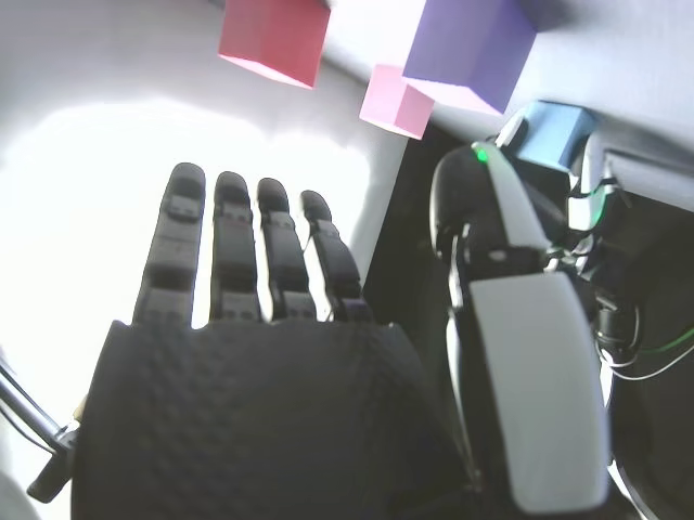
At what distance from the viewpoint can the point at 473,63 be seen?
20.3 cm

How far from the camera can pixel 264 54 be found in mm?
299

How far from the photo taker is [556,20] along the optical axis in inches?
7.76

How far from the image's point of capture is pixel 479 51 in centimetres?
20.1

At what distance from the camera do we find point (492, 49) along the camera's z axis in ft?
0.673

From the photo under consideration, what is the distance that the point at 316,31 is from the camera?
31.8cm

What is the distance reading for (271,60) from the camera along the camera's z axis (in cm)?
30.4

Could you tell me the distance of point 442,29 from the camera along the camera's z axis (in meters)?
0.215

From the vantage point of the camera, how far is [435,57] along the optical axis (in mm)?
220
